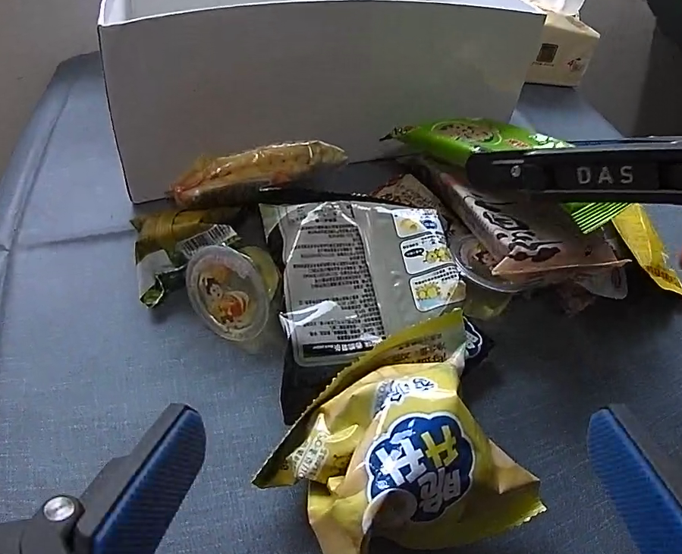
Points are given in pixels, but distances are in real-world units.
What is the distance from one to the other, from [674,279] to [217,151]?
322 mm

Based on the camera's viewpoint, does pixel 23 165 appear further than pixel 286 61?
Yes

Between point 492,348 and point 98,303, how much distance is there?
8.32 inches

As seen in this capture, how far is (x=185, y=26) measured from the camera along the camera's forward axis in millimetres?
204

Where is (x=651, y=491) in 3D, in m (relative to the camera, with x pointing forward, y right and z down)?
(0.069, 0.059, 0.043)

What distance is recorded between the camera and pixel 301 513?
6.87 inches

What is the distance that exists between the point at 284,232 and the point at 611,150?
0.485 ft

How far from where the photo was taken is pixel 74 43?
1.353ft

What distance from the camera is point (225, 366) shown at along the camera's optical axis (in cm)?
21.5

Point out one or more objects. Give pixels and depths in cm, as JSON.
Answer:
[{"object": "crumpled yellow chip bag", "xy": [416, 469], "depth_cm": 12.9}, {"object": "grey packet", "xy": [363, 272], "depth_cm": 20.9}, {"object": "open white box", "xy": [318, 82], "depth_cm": 26.0}, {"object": "jelly cup", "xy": [227, 291], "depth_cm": 21.1}]

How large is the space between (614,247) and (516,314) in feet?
0.244

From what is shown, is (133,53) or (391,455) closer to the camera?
(391,455)

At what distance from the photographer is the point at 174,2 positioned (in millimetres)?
353

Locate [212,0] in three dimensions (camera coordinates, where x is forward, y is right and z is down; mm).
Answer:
(364, -126, -251)

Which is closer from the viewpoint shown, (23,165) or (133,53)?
(133,53)

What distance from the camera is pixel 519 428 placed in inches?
8.03

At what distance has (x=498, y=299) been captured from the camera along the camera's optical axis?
0.787ft

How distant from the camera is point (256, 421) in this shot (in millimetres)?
199
